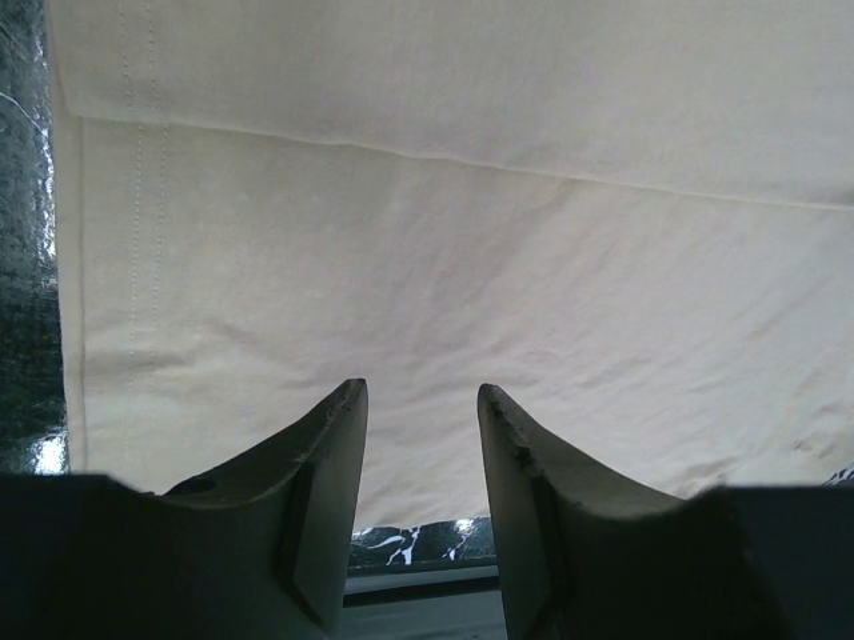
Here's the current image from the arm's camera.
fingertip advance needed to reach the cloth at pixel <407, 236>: 0.078 m
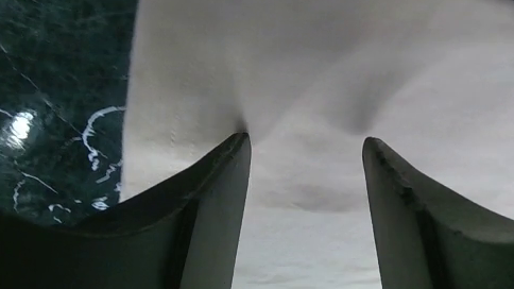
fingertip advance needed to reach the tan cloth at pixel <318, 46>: 0.010 m
